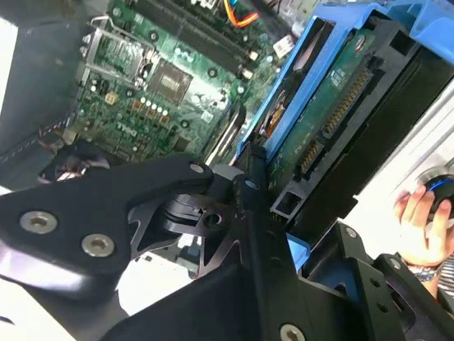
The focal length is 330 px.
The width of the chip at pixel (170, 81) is 40 mm.
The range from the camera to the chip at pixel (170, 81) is 390 mm.
